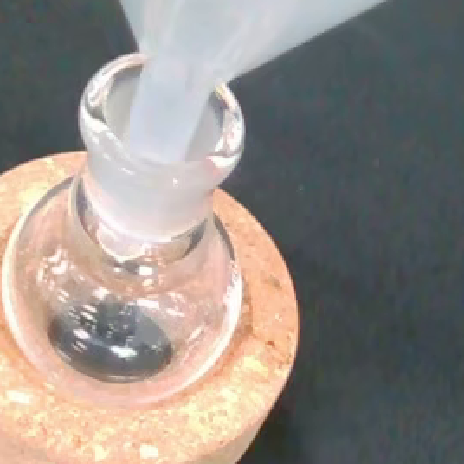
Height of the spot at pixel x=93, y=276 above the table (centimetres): 5
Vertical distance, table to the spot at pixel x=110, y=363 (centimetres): 3
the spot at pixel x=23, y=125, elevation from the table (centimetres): 0
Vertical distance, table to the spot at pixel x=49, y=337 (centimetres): 3
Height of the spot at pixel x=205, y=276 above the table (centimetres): 5
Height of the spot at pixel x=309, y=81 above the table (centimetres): 0
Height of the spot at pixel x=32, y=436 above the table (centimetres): 3
